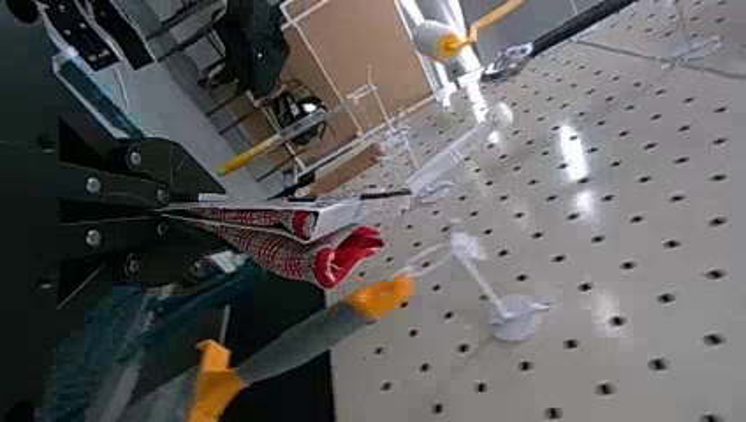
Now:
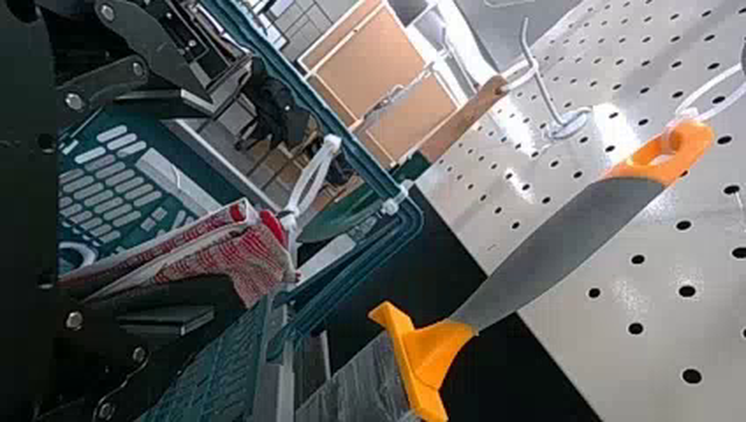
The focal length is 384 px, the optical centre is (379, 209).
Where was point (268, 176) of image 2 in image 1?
[229, 120]
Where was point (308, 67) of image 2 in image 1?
[290, 16]
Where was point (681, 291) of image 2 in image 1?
[421, 366]
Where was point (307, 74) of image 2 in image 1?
[286, 23]
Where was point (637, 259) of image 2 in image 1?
[412, 333]
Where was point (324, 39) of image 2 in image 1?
out of view
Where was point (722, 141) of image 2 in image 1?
[501, 254]
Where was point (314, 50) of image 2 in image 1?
out of view
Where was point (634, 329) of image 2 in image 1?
[385, 386]
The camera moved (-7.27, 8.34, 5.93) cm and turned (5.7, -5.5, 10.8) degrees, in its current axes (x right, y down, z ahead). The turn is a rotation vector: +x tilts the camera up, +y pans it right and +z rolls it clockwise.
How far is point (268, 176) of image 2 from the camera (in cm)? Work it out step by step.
Same point in image 1: (229, 120)
Lens distortion: small
Without the rotation = (229, 120) rotated by (-5.7, 5.5, -10.8) degrees = (262, 186)
Disparity in y = 186 - 176 = 10 px
Pixels from centre = 186 - 209 = -23 px
Depth = (focal length * move down - pixels from centre * move ahead) / disparity = (384 * 8.34 - (-23) * 5.93) / 10 = (3202.56 - (-136.39)) / 10 = 3338.95 / 10 = 333.9 cm
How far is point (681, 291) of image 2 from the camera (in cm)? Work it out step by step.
Same point in image 1: (421, 366)
Lens distortion: small
Without the rotation = (421, 366) rotated by (-5.7, 5.5, -10.8) degrees = (496, 401)
Disparity in x = 496 - 681 = -185 px
Pixels from centre = 496 - 379 = 117 px
Depth = (focal length * move right - pixels from centre * move ahead) / disparity = (384 * (-7.27) - 117 * 5.93) / (-185) = (-2791.68 - 693.81) / (-185) = -3485.49 / (-185) = 18.8 cm
